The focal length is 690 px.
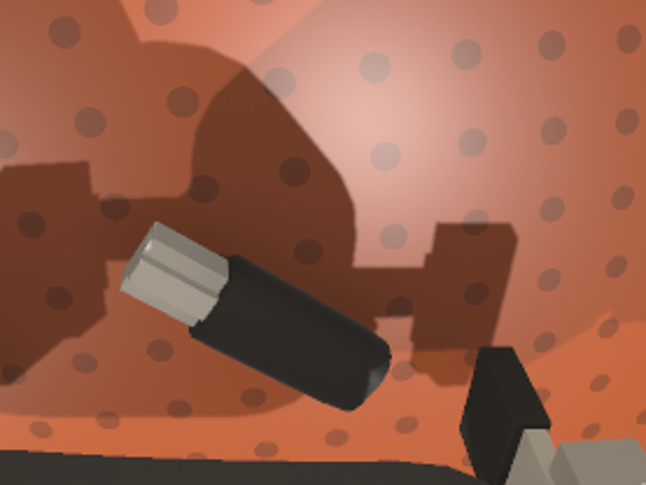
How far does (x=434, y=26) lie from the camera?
0.11 meters

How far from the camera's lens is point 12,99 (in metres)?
0.10

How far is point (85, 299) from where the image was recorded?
0.408 feet

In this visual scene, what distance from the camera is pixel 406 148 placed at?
11.9 centimetres

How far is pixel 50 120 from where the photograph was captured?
107 mm

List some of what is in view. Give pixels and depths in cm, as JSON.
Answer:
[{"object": "plug", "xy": [257, 318], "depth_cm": 11.5}]

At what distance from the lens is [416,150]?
0.12 m

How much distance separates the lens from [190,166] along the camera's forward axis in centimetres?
11.5
